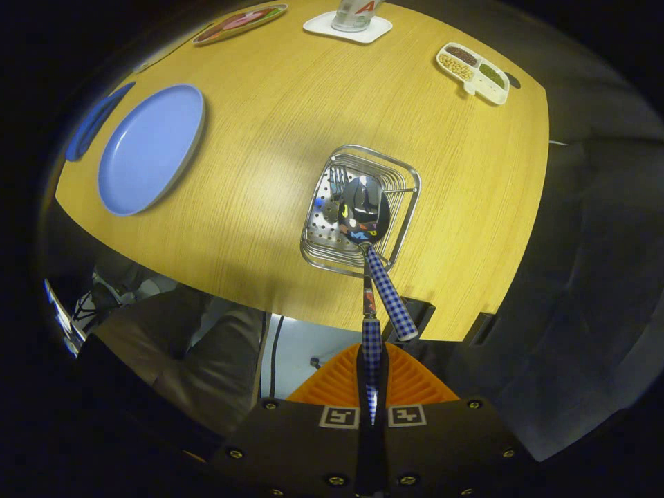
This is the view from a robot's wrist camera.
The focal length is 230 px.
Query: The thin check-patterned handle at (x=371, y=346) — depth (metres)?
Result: Approx. 0.120 m.
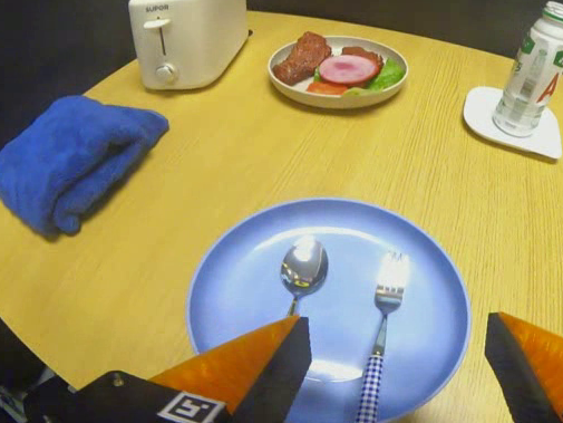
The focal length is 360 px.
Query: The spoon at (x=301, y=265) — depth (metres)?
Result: Approx. 0.288 m.
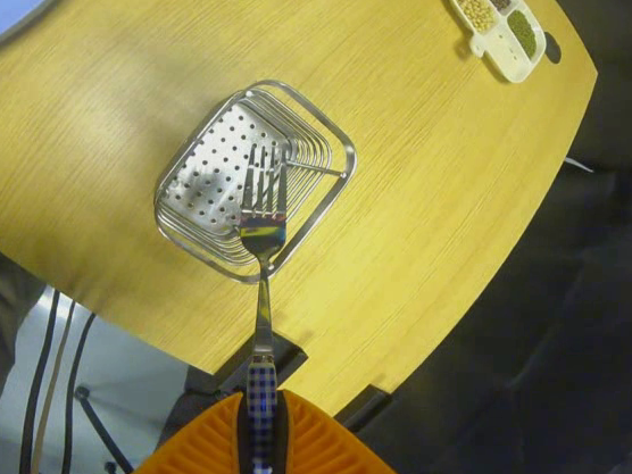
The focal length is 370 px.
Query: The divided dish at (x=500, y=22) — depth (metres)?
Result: Approx. 0.324 m.
